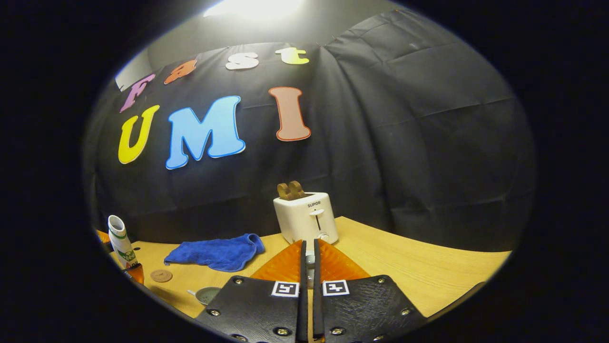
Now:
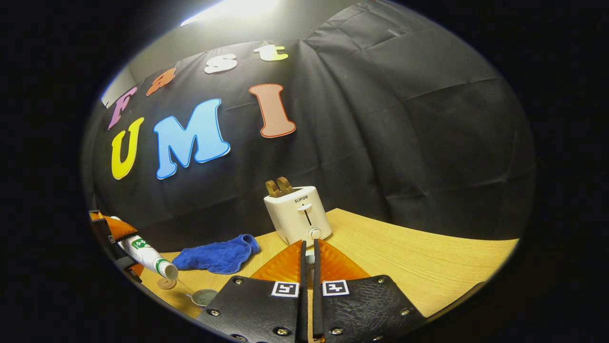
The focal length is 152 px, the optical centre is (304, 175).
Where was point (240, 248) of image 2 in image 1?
[244, 247]
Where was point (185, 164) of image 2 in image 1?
[197, 157]
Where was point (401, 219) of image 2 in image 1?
[404, 231]
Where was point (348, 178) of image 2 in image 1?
[356, 187]
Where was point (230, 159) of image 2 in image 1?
[243, 158]
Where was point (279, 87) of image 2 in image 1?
[299, 92]
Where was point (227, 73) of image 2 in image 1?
[248, 71]
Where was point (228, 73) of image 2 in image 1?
[249, 71]
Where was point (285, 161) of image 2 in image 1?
[297, 165]
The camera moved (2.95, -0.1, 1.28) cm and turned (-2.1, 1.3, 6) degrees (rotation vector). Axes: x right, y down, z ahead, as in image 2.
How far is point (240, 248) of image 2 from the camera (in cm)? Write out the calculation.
Same point in image 1: (244, 247)
Lens distortion: too large to triangulate
Estimated depth ≈ 39.3 cm
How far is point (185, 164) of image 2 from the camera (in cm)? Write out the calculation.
Same point in image 1: (197, 157)
Lens distortion: too large to triangulate
Estimated depth ≈ 46.4 cm
